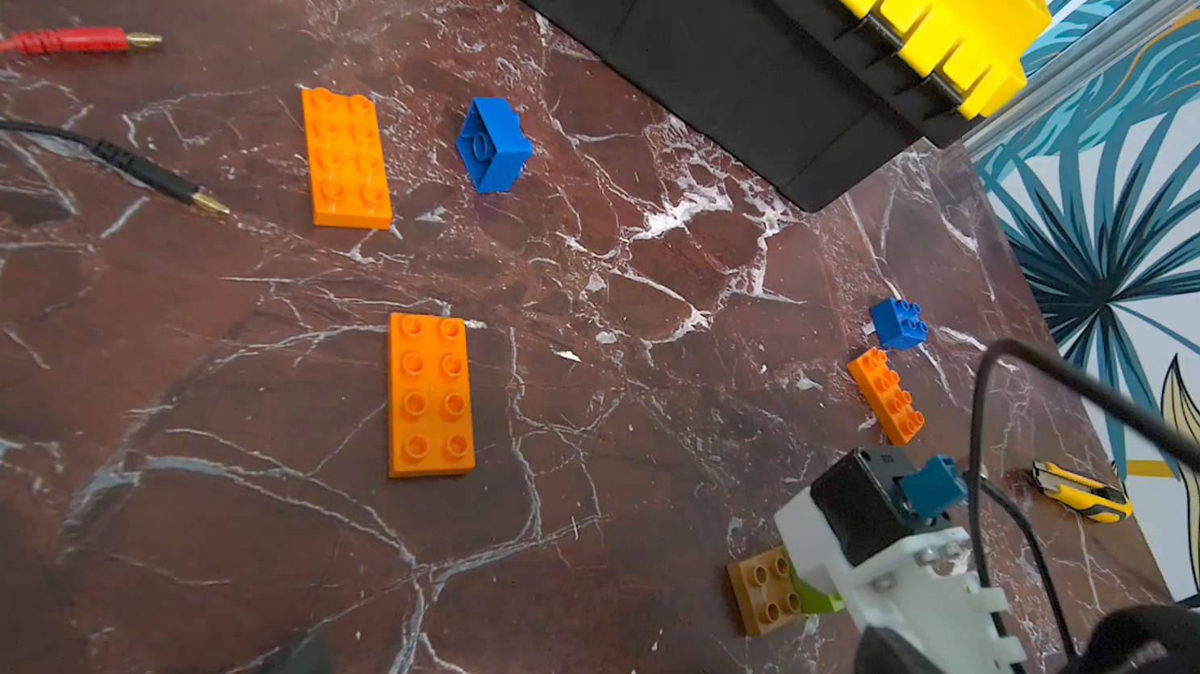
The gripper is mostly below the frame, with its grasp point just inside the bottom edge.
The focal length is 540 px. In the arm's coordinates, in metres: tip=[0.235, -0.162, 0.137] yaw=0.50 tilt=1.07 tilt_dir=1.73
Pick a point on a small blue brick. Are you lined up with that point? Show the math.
Small blue brick: pixel (494, 144)
Going straight down, the gripper lands at: (401, 661)
Offset right in the picture ≈ 0.002 m
Offset up in the picture ≈ 0.208 m
Picture right, in the arm's axes = (cos(yaw), sin(yaw)) = (cos(0.50), sin(0.50)) = (0.878, 0.479)
Picture up, in the arm's axes = (-sin(yaw), cos(yaw)) = (-0.479, 0.878)
Move = offset right × picture right + offset up × picture up = 0.002 × (0.878, 0.479) + 0.208 × (-0.479, 0.878) = (-0.098, 0.184) m
Goal = tip + move = (0.235, -0.162) + (-0.098, 0.184) = (0.137, 0.022) m
Length of the move = √((-0.098)² + 0.184²) = 0.208 m
Lined up (within 0.02 m)? 0.208 ≥ 0.02, so no
